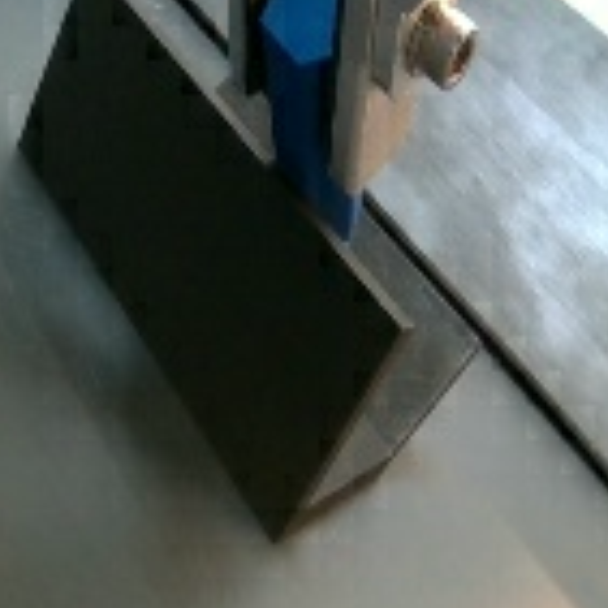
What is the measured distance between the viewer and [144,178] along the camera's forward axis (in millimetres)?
172

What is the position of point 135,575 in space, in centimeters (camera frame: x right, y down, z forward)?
(-3.1, 3.7, 12.4)

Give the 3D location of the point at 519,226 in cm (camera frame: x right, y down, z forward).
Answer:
(12.2, -3.3, 38.7)

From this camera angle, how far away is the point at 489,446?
27.6 cm

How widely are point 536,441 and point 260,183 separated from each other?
0.698 ft

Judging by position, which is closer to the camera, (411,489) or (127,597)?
(127,597)

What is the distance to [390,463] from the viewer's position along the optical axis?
214 mm

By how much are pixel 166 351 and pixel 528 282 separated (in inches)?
10.13

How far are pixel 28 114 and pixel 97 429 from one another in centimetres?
10.7

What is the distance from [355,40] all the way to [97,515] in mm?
81

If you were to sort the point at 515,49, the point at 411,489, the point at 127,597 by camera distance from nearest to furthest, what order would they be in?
the point at 127,597
the point at 411,489
the point at 515,49

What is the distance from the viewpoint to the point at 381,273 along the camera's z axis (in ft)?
0.73

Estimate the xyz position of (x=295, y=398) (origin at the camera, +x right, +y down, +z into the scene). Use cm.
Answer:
(-0.2, 1.6, 15.1)

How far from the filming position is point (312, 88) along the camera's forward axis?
0.14m

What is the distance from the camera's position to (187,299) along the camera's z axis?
166 mm

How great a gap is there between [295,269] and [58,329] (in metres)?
0.06

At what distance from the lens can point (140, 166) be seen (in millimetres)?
172

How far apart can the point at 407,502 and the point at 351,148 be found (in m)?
0.10

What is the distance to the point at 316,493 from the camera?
0.16 meters

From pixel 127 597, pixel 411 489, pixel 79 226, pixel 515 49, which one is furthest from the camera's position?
pixel 515 49

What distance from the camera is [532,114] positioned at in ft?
1.37

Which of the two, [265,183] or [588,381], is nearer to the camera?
[265,183]

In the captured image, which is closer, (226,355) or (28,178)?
(226,355)
